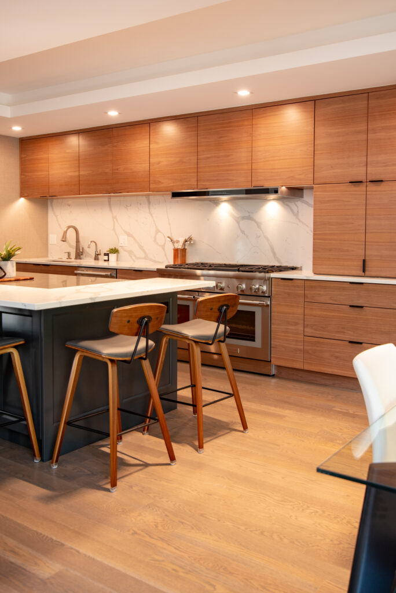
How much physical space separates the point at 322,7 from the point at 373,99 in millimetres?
952

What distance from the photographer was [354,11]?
331cm

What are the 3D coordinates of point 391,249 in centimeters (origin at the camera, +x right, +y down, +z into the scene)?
(145, -35, 398)

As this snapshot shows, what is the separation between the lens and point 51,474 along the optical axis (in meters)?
2.65

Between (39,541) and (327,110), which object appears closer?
(39,541)

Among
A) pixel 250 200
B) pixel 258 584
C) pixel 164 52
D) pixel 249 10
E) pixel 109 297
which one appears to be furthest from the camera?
pixel 250 200

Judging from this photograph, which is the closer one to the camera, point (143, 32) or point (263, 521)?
point (263, 521)

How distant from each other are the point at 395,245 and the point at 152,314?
221cm

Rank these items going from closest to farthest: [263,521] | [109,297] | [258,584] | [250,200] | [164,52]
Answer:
1. [258,584]
2. [263,521]
3. [109,297]
4. [164,52]
5. [250,200]

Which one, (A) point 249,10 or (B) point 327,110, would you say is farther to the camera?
(B) point 327,110

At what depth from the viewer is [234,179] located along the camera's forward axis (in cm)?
473

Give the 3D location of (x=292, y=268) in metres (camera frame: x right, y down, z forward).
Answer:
(0.85, -0.25, 4.75)

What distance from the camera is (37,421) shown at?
282 centimetres

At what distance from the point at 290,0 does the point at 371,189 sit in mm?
1502

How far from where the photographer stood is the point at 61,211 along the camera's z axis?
6660 mm

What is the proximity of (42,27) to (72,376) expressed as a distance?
195 centimetres

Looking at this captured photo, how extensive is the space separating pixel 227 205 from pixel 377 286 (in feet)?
6.10

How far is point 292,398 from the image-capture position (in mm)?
3988

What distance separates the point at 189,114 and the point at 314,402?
113 inches

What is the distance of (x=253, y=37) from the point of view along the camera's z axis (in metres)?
3.78

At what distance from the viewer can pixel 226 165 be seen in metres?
4.76

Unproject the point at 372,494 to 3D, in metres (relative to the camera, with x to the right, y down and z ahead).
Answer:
(0.48, 0.54, 1.46)

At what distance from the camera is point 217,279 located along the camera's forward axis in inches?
185
